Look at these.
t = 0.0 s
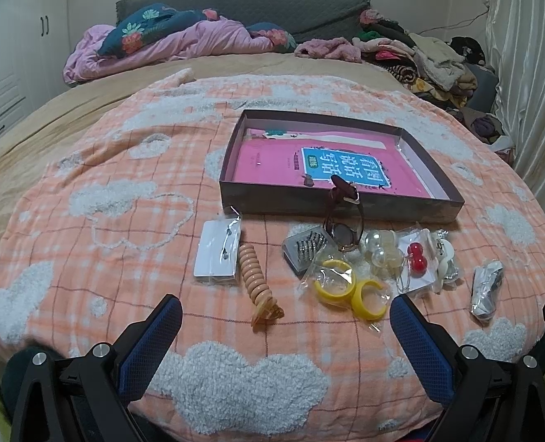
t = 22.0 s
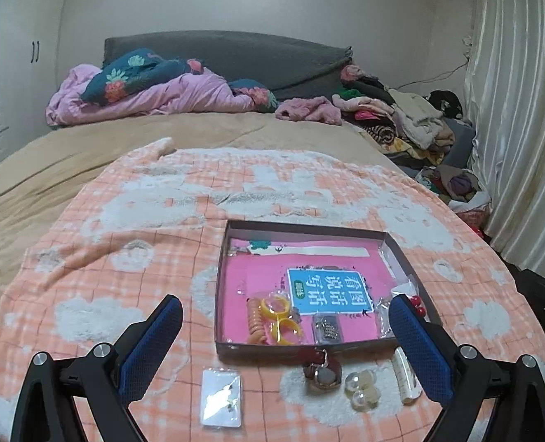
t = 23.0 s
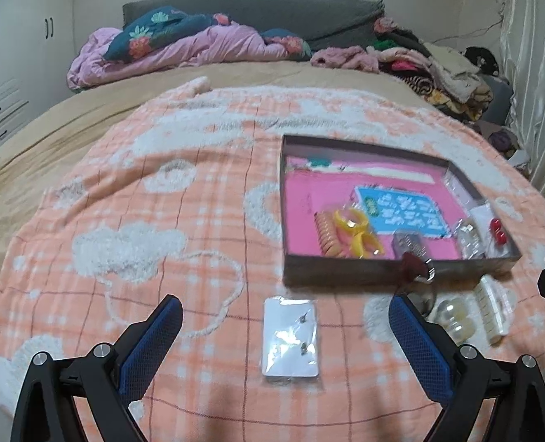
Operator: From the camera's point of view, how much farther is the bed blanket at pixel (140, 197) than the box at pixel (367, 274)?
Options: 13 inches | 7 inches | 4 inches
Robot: 4 inches
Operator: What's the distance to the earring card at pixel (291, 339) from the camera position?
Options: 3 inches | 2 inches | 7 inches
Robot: 7 inches
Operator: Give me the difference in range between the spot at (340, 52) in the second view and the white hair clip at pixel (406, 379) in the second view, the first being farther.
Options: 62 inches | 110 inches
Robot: 62 inches
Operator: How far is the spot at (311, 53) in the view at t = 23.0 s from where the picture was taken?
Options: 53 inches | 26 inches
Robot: 53 inches
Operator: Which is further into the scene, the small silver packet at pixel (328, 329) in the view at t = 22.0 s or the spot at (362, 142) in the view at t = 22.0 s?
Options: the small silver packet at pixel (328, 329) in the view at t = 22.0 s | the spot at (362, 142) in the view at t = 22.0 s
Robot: the spot at (362, 142) in the view at t = 22.0 s
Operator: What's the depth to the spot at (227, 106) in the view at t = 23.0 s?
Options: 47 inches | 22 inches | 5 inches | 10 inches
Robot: 22 inches
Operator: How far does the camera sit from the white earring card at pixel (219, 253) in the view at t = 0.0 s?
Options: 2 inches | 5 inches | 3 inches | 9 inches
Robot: 9 inches
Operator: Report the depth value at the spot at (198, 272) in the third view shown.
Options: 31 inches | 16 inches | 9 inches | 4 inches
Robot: 9 inches
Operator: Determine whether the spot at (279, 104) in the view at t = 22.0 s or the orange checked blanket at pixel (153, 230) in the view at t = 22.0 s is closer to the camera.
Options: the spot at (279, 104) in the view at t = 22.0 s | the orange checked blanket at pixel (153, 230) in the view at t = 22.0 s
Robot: the orange checked blanket at pixel (153, 230) in the view at t = 22.0 s
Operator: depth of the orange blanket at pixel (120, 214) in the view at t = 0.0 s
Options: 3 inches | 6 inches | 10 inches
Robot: 10 inches
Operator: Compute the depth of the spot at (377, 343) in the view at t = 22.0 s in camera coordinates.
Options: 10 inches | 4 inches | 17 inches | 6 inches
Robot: 10 inches
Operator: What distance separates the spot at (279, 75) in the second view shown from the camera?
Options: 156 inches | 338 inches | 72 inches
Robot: 72 inches
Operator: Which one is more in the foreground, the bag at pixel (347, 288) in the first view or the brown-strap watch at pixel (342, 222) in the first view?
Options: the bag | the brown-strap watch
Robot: the bag
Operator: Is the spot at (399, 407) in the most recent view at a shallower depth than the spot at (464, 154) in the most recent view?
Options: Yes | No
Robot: Yes
